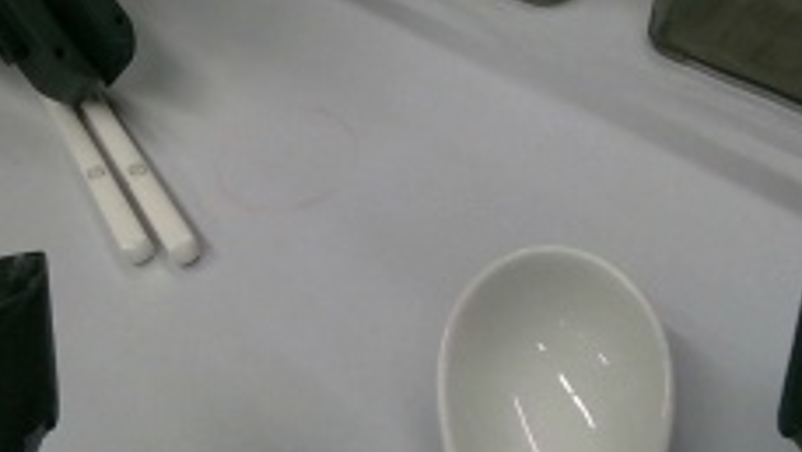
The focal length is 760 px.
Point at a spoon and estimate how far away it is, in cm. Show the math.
Position in the image: (551, 404)
Edge pixels: (443, 443), (670, 443)
Apparent size = 670 - 443 = 227 px
Physical size ~ 4.0 cm
Distance = focal length * physical size / apparent size = 760 * 4.0 / 227 = 13.4 cm
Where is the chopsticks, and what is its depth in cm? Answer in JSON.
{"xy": [124, 187], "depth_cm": 21.4}
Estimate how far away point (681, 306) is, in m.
0.162
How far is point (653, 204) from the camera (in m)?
0.180
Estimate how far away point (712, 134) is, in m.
0.190
